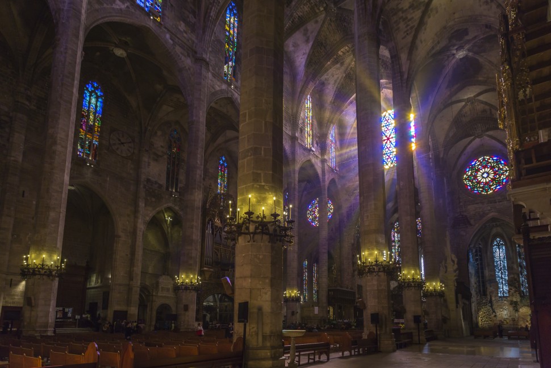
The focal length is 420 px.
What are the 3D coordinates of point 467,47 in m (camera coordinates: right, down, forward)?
(12.75, -9.07, 28.16)

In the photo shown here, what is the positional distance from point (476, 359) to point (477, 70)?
946 inches

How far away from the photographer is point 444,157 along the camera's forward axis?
118 ft

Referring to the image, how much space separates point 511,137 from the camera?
7730 mm

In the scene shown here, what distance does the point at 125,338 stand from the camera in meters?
14.3

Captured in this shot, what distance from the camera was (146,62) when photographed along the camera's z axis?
24906 millimetres

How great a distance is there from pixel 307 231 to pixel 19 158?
26217mm

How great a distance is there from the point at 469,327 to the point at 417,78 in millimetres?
20381

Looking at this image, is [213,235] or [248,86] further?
[213,235]

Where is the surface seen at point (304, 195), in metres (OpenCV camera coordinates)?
(2.83, 1.18, 41.72)

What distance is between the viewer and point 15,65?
2075cm

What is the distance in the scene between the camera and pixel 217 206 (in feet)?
99.3

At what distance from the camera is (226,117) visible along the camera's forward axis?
2917cm

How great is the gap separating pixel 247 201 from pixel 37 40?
57.0 ft

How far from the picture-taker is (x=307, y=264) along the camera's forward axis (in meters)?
40.0

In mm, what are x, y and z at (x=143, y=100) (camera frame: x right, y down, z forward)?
(-8515, -5347, 27297)

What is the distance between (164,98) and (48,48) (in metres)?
7.53

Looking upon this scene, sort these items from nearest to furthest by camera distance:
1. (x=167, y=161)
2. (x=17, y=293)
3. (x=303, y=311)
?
(x=17, y=293) < (x=167, y=161) < (x=303, y=311)

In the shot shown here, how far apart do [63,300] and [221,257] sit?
33.1 ft

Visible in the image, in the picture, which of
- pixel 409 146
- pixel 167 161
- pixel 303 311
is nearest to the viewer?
pixel 409 146

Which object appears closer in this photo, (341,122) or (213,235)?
(213,235)

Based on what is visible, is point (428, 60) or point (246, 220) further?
point (428, 60)

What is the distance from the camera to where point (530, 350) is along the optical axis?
17156mm
